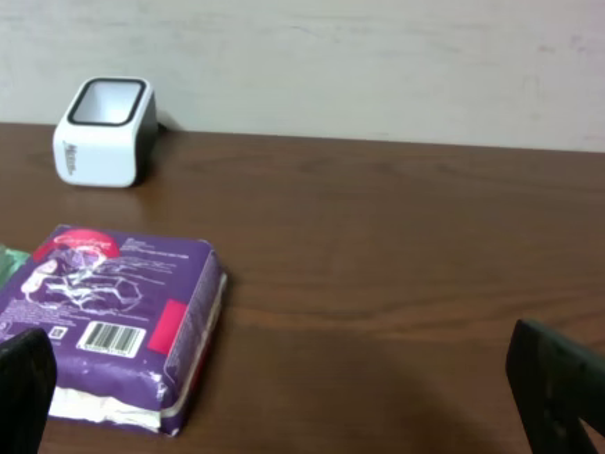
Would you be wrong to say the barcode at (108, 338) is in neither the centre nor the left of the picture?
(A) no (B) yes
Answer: (B)
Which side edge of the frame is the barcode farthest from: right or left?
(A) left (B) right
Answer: (B)
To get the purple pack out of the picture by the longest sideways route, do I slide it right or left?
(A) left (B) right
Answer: (B)
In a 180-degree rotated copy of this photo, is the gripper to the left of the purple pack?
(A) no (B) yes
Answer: (B)
